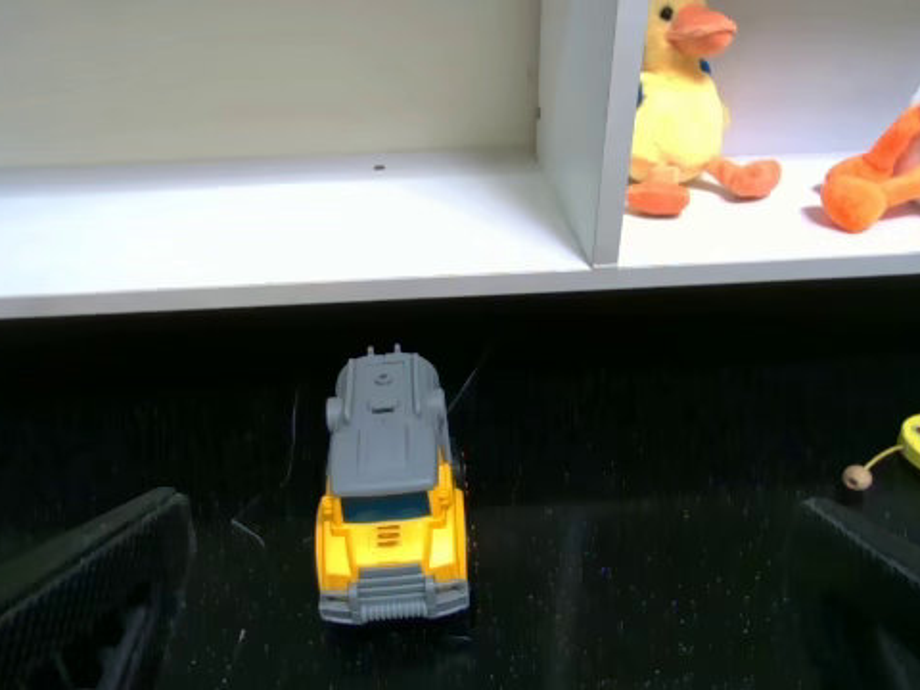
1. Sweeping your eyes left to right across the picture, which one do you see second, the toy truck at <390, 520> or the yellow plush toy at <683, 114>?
The yellow plush toy
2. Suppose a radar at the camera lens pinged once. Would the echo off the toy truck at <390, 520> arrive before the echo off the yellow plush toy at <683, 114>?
Yes
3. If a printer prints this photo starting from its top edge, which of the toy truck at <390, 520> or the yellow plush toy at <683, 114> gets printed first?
The yellow plush toy
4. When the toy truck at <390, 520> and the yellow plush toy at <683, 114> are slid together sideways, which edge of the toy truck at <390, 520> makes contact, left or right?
Right
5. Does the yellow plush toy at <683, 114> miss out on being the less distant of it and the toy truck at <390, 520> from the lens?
Yes
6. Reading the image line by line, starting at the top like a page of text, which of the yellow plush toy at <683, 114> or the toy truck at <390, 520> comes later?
The toy truck
